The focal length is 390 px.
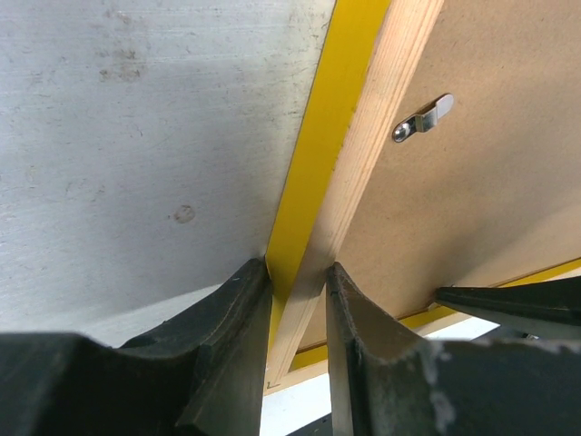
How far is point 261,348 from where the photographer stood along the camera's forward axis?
0.120m

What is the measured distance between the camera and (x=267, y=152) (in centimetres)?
11.9

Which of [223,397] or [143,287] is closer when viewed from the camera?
[223,397]

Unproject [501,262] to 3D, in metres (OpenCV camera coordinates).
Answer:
(0.135, 0.029, 0.243)

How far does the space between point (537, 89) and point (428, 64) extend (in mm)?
64

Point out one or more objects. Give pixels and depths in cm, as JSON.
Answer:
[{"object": "small shiny metal clip", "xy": [423, 118], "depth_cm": 12.7}]

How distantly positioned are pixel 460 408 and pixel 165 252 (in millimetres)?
110

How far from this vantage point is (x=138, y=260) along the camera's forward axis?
0.401 feet

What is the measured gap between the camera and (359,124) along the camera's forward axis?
0.344 feet

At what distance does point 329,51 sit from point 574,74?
0.117 meters

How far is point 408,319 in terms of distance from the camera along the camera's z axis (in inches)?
8.91

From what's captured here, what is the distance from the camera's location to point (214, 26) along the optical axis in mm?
90

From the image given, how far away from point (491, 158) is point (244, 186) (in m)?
0.108

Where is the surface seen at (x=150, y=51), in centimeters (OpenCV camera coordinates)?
(-3.0, -3.6, 8.7)

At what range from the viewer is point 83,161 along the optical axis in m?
0.096

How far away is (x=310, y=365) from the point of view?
18.6cm

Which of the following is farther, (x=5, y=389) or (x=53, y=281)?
(x=53, y=281)

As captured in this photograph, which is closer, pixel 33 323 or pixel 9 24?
pixel 9 24
